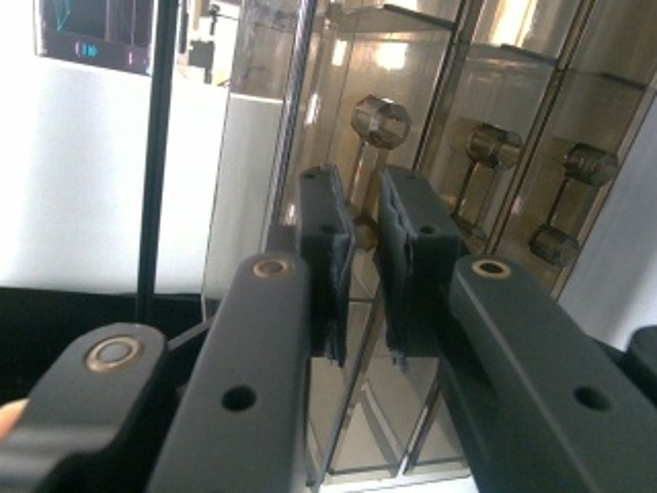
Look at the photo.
Operator: Looking at this photo, what's the depth of the drawer knob located at (380, 122)? Use inches.
Robot: roughly 4.1 inches
Operator: Range to pixel (331, 323)? Use inches.
Robot: roughly 3.5 inches
Operator: Now find how far pixel (37, 192) is from the drawer knob located at (380, 122). Use inches.
Robot: roughly 40.4 inches
Operator: Tell me if pixel (169, 350) is farther away than pixel (37, 192). Write 1 for yes and 0 for no.
Robot: 0
Operator: I want to know how far pixel (9, 194) is from the camera. Use inches.
Robot: roughly 35.5 inches
